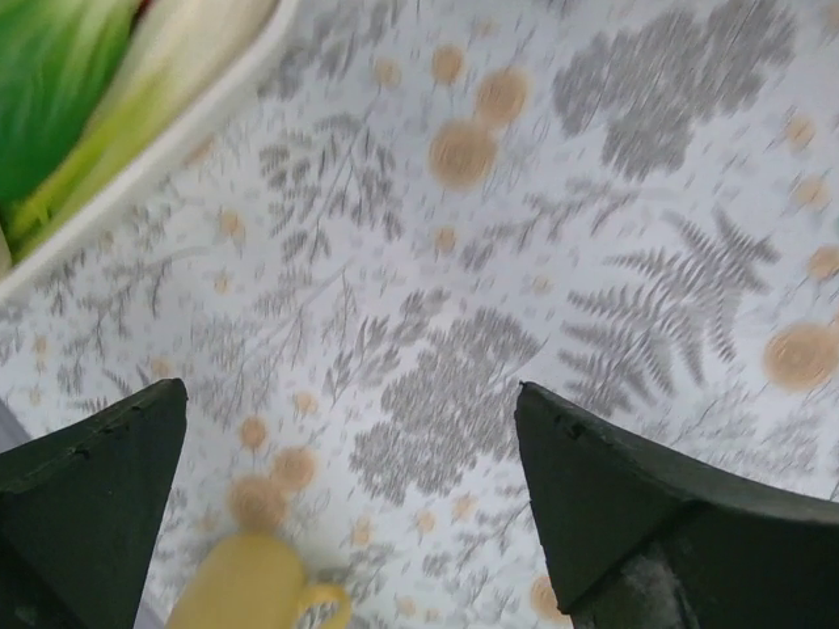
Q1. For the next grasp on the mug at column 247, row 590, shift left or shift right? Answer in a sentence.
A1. To bring the tool in line with the mug at column 247, row 590, nudge it left.

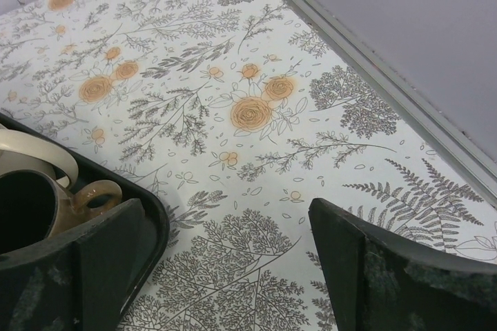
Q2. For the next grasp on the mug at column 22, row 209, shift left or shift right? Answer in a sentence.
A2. To bring the tool in line with the mug at column 22, row 209, nudge it left.

